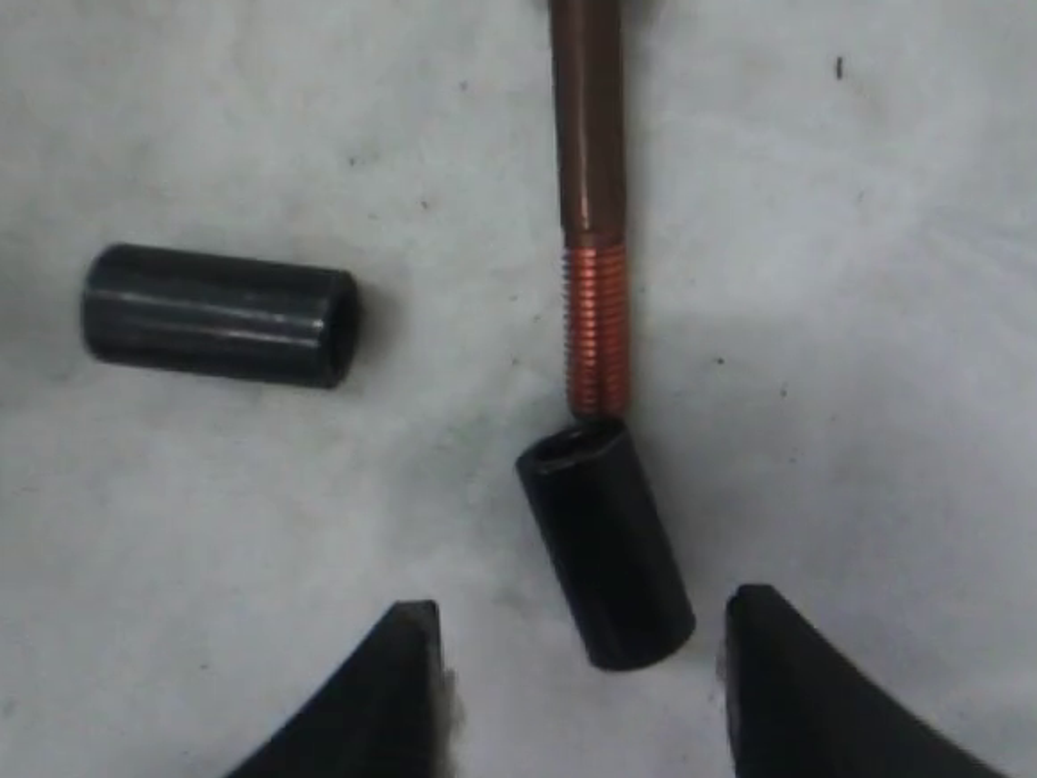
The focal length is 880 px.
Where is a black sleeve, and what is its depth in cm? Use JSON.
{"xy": [607, 541], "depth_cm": 13.1}
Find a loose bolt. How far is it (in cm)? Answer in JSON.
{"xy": [589, 215], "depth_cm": 12.7}
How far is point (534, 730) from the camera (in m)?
0.157
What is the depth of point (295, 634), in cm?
15.3
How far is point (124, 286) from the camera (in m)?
0.125
